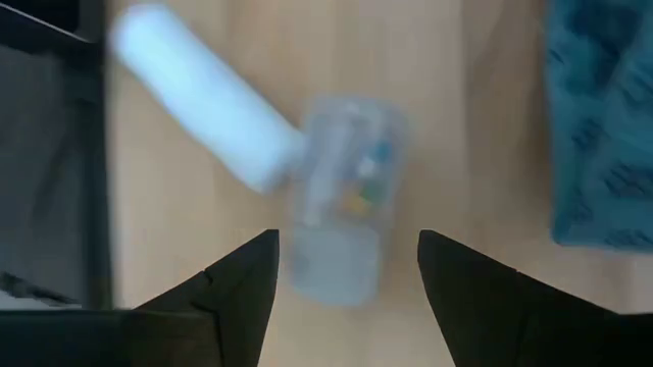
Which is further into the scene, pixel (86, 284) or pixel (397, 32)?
pixel (86, 284)

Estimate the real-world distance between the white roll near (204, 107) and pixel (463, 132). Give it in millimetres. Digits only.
93

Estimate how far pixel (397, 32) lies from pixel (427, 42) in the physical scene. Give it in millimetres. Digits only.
12

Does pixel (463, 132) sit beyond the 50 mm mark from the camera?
Yes

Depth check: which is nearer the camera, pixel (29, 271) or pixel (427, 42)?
pixel (427, 42)

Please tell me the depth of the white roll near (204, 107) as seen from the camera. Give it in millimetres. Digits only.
117

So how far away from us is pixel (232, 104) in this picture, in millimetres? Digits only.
117

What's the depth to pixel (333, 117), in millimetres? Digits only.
106

